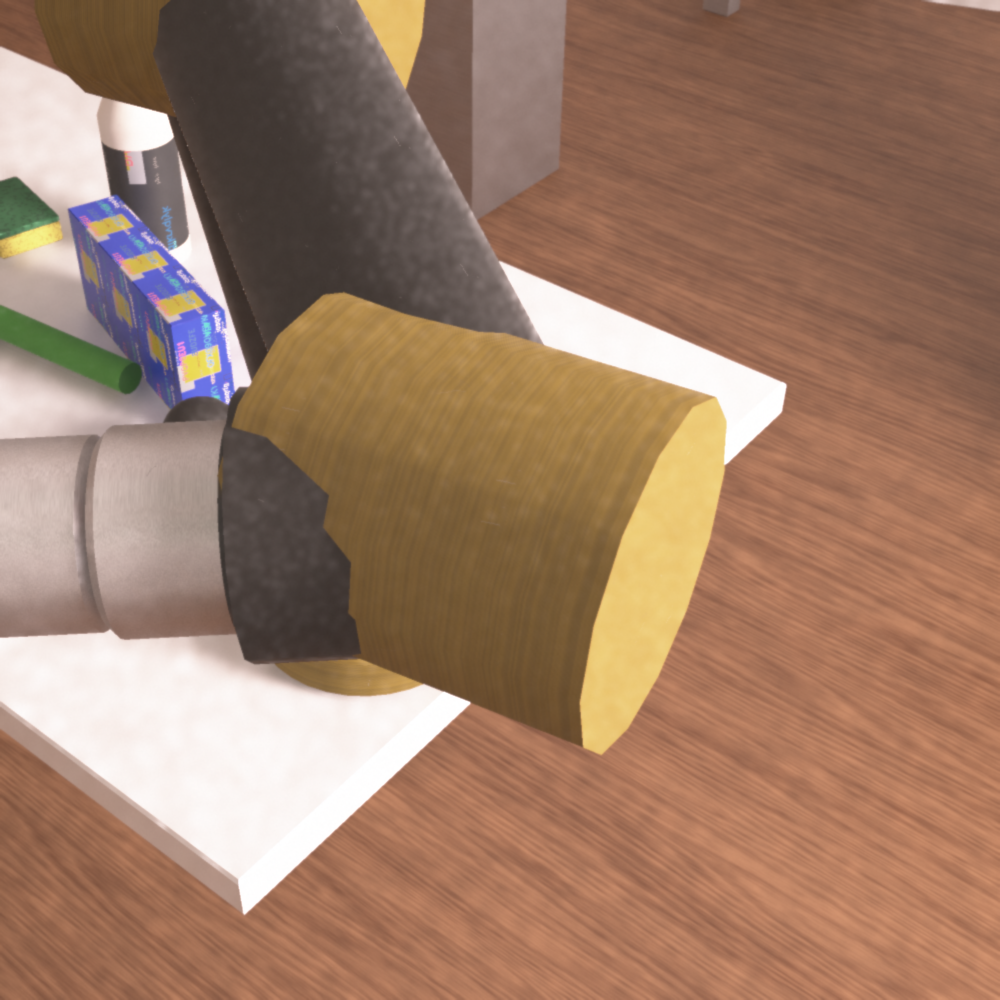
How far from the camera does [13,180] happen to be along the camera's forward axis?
51.20 inches

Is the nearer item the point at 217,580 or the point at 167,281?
the point at 217,580

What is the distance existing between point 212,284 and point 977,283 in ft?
5.941

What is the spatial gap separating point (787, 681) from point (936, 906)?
0.357m

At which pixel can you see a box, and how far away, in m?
(151, 304), 1.036 m

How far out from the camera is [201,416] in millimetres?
1001

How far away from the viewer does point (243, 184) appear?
0.501 meters

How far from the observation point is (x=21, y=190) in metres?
1.288

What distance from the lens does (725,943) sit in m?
1.627

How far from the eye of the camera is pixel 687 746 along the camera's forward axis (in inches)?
72.30

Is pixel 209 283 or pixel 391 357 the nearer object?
pixel 391 357

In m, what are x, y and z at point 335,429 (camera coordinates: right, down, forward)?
(-0.045, -0.019, 0.409)

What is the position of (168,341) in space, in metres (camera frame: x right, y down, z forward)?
(-0.231, -0.110, 1.033)

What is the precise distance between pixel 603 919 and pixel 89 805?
618 millimetres

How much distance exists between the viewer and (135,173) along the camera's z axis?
3.873ft

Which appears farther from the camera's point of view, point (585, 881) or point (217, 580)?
point (585, 881)

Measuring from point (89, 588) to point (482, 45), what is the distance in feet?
7.548

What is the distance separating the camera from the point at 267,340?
1.588ft
